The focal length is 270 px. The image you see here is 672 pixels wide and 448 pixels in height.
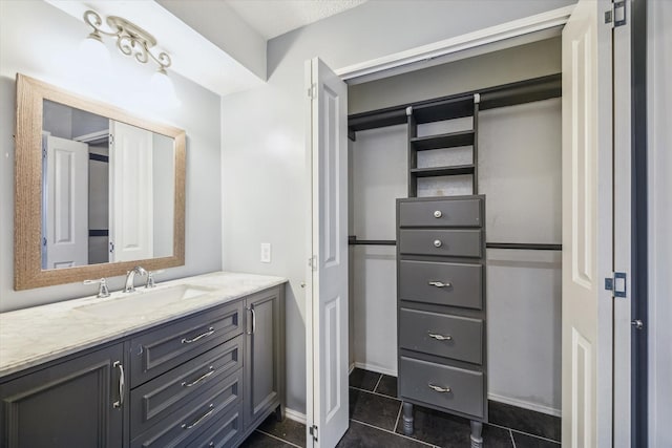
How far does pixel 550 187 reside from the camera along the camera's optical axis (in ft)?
5.77

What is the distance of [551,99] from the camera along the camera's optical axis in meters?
1.73

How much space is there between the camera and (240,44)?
1.66m

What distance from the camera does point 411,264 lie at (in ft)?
5.33

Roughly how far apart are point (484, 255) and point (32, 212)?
6.91ft

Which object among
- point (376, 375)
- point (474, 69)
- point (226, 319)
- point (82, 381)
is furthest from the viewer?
point (376, 375)

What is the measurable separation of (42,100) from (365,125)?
1792 millimetres

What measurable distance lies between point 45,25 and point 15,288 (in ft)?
3.72

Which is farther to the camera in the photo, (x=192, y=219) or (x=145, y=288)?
(x=192, y=219)

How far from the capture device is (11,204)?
3.67 ft

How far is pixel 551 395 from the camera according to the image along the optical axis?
176 centimetres

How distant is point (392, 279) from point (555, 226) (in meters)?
1.14

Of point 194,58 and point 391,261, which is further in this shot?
point 391,261

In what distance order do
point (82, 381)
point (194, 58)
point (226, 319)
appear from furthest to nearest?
1. point (194, 58)
2. point (226, 319)
3. point (82, 381)

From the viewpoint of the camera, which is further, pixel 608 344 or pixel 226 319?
pixel 226 319

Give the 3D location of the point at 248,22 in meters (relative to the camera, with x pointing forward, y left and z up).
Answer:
(1.69, 0.54, 1.24)

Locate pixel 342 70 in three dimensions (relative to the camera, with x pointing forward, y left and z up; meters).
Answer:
(1.57, -0.04, 0.88)

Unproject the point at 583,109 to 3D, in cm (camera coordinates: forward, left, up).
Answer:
(107, -96, 45)

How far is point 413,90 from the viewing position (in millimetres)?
2092

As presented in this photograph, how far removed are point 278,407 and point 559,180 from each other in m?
2.29

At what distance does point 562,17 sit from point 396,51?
0.70 meters

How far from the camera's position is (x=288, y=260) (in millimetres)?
1809

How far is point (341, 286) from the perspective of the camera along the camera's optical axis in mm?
1608
